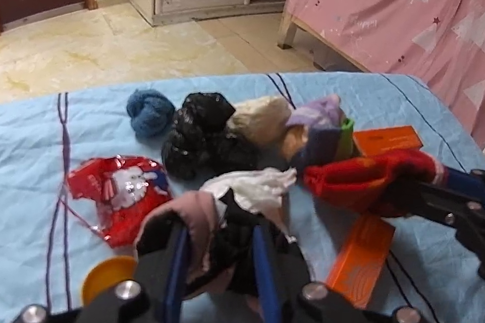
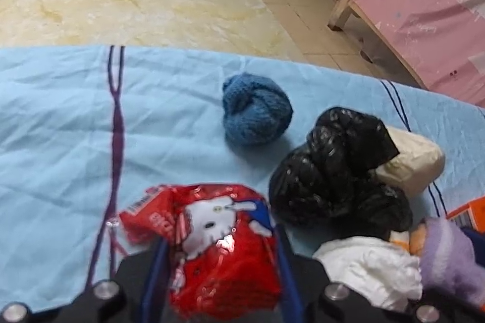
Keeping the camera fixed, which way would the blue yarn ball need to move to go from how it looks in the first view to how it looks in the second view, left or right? Right
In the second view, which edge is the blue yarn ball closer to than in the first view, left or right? Right
